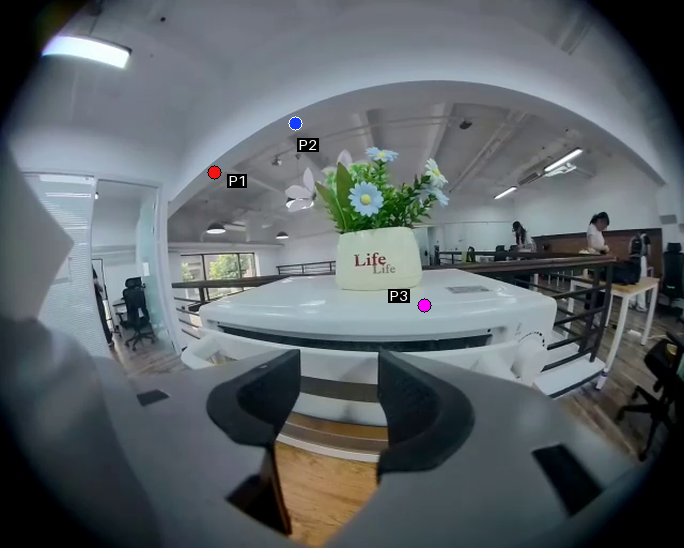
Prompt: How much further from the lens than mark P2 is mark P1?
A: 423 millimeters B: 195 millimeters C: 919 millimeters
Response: A

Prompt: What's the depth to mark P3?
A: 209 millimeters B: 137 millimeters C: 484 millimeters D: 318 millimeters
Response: B

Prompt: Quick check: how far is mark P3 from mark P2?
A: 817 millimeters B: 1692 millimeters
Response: B

